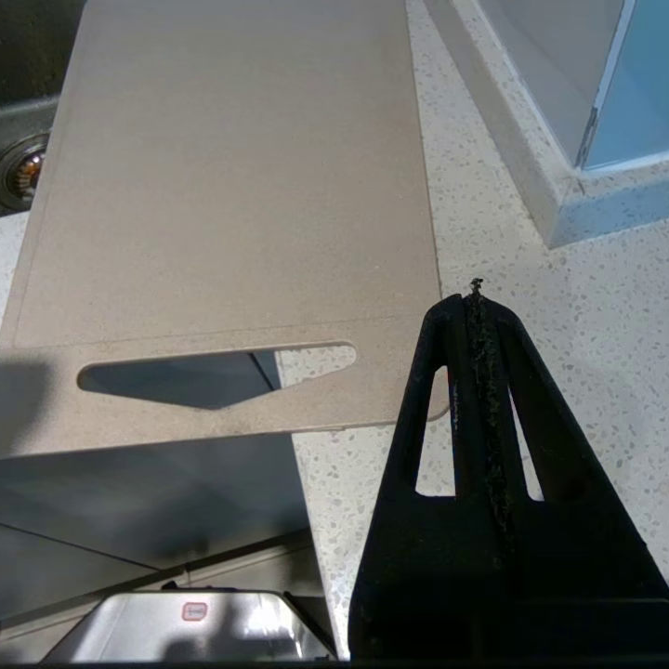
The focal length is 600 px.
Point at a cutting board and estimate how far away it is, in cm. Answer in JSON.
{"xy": [230, 224], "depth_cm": 36.3}
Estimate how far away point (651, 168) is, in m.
0.328
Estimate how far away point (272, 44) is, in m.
0.433
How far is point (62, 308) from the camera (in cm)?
34.3
